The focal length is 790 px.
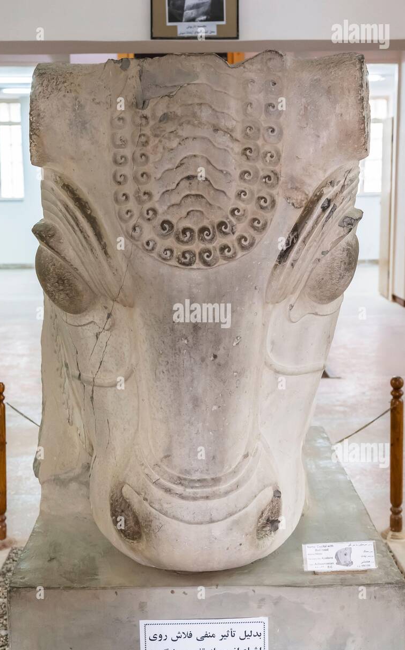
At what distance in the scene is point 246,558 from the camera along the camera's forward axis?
1.86 metres

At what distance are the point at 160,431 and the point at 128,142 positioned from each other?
0.67 m

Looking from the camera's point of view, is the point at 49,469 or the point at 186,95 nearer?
the point at 186,95

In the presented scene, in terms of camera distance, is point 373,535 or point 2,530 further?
point 2,530

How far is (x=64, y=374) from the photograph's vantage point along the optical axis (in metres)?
2.14

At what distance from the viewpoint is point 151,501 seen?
71.0 inches

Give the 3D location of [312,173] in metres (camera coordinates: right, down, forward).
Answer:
(0.26, -0.35, 1.84)

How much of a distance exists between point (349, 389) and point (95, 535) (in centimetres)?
456

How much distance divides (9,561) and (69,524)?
5.51 feet

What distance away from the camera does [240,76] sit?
182 centimetres

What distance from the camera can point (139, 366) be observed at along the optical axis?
1.87m

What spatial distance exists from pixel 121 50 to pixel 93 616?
2996 millimetres

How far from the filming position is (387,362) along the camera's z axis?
290 inches

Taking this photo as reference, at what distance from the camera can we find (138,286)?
6.01 ft

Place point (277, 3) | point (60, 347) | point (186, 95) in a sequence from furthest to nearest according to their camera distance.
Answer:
1. point (277, 3)
2. point (60, 347)
3. point (186, 95)

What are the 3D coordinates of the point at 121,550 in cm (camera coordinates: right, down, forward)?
(-20, 55, 193)

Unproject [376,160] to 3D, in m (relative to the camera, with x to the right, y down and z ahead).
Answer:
(3.64, -3.45, 16.58)

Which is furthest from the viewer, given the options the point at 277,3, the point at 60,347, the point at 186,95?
the point at 277,3

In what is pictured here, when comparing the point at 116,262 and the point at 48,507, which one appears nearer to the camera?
the point at 116,262

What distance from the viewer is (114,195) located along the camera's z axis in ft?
6.00

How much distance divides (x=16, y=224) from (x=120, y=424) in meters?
14.9

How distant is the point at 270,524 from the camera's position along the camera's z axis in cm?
185

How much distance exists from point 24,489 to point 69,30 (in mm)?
2522
